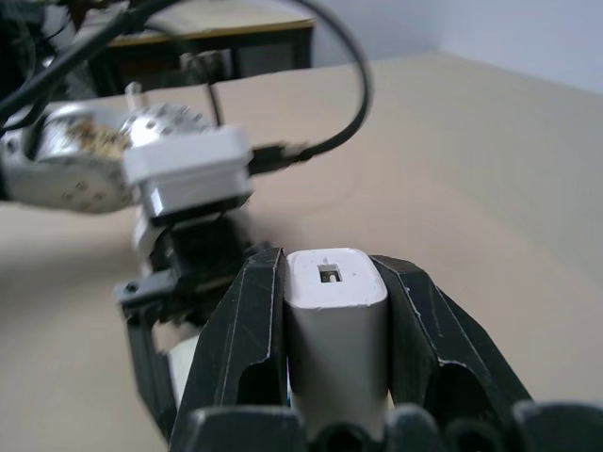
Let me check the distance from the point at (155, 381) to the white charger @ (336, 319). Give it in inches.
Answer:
4.2 in
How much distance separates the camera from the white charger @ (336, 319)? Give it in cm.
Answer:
7.3 cm
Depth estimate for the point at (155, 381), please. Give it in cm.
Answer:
14.6 cm
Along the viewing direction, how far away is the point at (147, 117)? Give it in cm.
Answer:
22.2 cm
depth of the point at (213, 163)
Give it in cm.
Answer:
13.7 cm
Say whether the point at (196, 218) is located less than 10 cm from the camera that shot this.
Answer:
no
